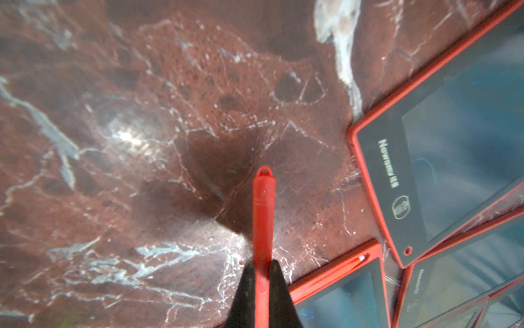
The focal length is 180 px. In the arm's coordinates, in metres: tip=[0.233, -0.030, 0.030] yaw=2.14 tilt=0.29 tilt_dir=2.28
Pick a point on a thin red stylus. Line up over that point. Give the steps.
Thin red stylus: at (264, 213)
Going straight down, the gripper lands at: (253, 241)
Error right in the picture ≈ 0.000 m
Error up in the picture ≈ 0.036 m
Picture right, in the arm's axes = (cos(yaw), sin(yaw)) = (cos(2.14), sin(2.14)) = (-0.539, 0.842)
Picture up, in the arm's axes = (-sin(yaw), cos(yaw)) = (-0.842, -0.539)
Move = error right · picture right + error up · picture up = 0.000 · (-0.539, 0.842) + 0.036 · (-0.842, -0.539) = (-0.030, -0.019) m
Target = tip + move = (0.233, -0.030) + (-0.030, -0.019) = (0.203, -0.049) m
Length of the move = √((-0.030)² + (-0.019)²) = 0.036 m
Lined up to begin with (within 0.02 m)? 0.036 ≥ 0.02, so no
